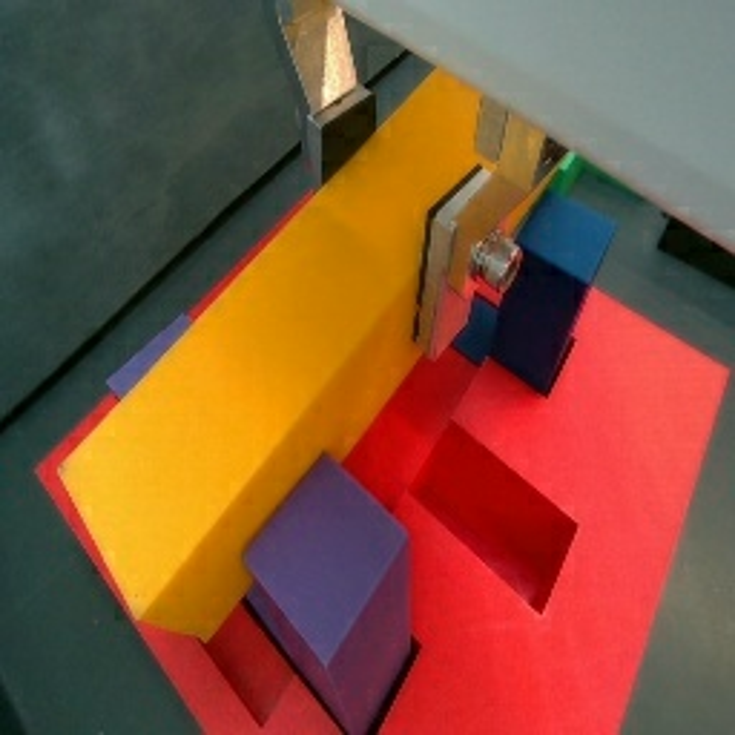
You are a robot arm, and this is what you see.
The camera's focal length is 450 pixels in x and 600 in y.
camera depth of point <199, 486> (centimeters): 9.4
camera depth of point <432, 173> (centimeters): 13.3
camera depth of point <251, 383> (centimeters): 10.4
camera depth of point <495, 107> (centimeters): 9.7
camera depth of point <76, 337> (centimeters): 29.3
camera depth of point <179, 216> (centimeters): 32.9
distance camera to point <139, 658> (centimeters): 21.4
